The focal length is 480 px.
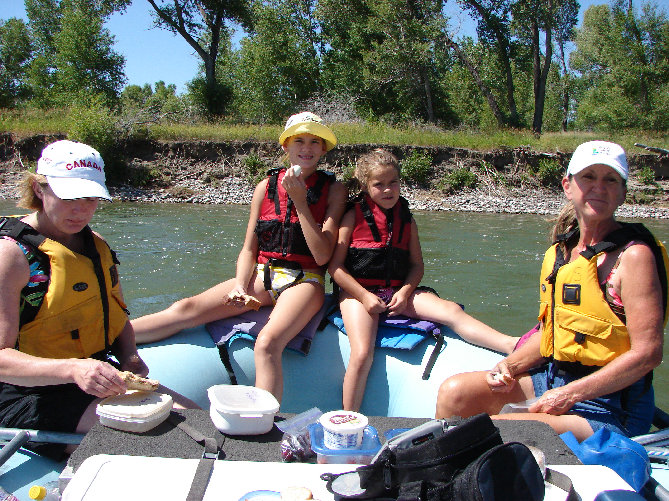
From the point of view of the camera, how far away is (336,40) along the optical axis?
70.2ft

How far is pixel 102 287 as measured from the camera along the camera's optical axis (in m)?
1.72

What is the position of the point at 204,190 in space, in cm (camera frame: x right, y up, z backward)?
(-357, 166, -1330)

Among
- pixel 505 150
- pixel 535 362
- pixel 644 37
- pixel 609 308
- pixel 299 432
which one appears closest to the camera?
pixel 299 432

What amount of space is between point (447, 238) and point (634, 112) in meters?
19.1

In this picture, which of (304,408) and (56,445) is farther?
(304,408)

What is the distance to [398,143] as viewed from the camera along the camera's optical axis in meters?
14.2

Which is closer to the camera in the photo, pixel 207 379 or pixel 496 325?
pixel 207 379

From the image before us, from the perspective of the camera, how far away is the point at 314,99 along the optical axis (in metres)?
18.0

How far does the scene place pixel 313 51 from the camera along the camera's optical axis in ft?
72.9

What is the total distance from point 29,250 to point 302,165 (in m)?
1.26

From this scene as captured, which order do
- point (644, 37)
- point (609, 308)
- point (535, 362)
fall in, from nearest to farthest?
point (609, 308) < point (535, 362) < point (644, 37)

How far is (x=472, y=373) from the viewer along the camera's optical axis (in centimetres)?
181

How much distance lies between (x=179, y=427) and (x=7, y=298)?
0.64 m

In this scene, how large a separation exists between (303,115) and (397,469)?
1851 mm

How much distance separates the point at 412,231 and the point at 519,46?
20404 millimetres

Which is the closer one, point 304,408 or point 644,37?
point 304,408

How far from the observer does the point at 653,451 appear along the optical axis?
1431mm

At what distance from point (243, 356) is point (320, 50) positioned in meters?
22.6

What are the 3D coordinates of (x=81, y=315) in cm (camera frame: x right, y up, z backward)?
(-85, -22, -162)

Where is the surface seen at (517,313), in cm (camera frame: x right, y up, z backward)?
(159, -55, -420)

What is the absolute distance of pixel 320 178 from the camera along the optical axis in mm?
2527

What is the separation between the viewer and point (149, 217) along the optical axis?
9.45 metres
